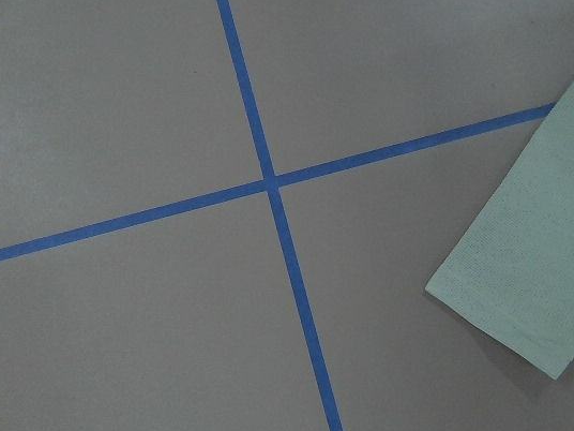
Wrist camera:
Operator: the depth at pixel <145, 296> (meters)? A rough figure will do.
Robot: Around 0.40 m
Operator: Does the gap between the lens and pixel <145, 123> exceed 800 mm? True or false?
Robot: False
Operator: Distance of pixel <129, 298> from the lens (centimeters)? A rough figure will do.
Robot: Around 40 cm
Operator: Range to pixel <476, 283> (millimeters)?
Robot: Around 392 mm
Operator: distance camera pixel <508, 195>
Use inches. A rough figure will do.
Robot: Around 16 in
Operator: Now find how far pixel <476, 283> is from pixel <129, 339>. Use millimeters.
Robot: Around 279 mm
